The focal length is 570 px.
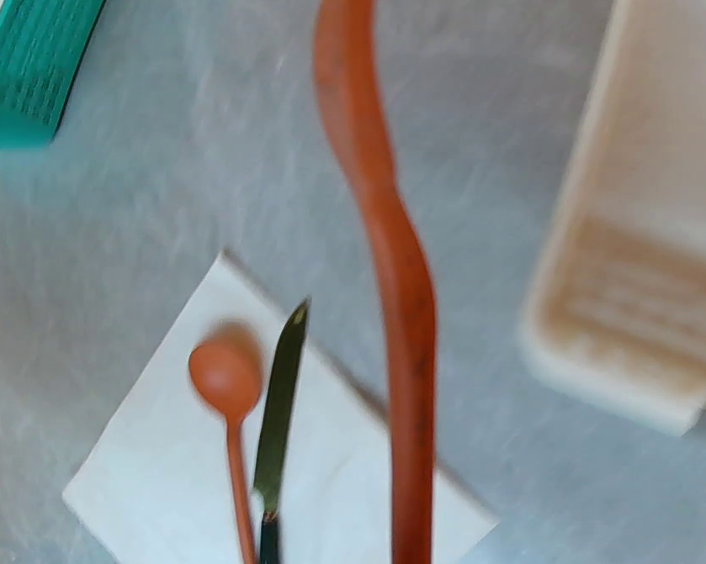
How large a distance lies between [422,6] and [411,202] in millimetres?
111

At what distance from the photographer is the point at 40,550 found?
34.6 centimetres

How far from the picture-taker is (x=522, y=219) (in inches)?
9.87

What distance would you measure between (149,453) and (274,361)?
104mm

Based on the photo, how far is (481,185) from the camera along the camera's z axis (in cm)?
25.8

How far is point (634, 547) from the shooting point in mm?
221

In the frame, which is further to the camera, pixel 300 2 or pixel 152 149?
pixel 152 149

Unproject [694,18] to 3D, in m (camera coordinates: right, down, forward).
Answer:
(0.171, -0.139, 0.224)

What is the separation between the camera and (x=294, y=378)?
0.28 metres

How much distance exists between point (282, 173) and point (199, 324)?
9.3 cm

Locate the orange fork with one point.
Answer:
[359,102]

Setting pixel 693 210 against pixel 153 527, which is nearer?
pixel 693 210

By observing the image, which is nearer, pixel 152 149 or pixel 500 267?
pixel 500 267

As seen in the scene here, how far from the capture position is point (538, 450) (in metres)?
0.24

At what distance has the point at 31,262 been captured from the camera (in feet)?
1.17

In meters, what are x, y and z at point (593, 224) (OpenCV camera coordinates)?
(0.108, -0.027, 0.238)

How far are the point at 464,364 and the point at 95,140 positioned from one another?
10.97 inches

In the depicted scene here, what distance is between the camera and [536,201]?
24.9 centimetres

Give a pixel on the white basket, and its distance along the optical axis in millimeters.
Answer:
(696,353), 218 millimeters
